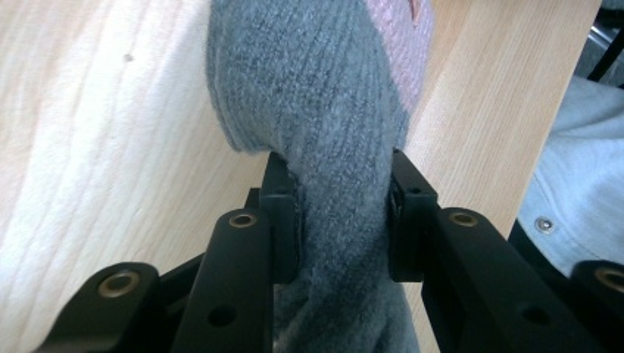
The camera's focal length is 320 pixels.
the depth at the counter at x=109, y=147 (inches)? Roughly 6.1 in from the viewpoint.
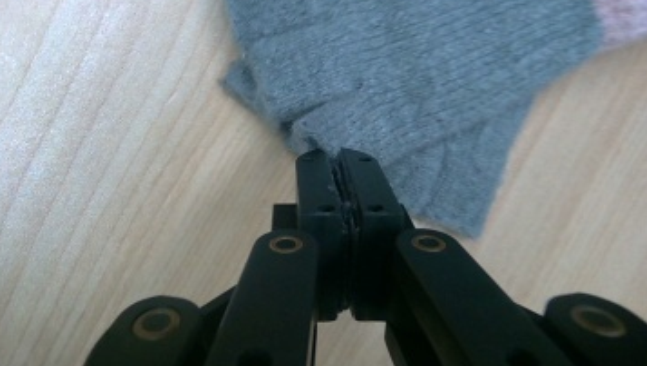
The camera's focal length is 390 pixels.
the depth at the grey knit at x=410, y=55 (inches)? Roughly 4.8 in from the viewpoint.
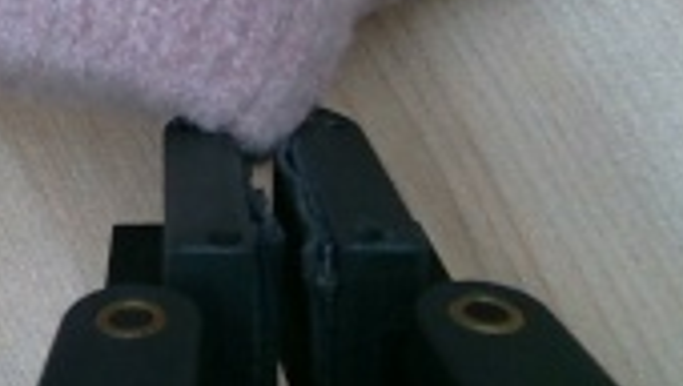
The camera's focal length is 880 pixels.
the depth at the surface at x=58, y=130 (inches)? Roughly 4.7 in from the viewpoint.
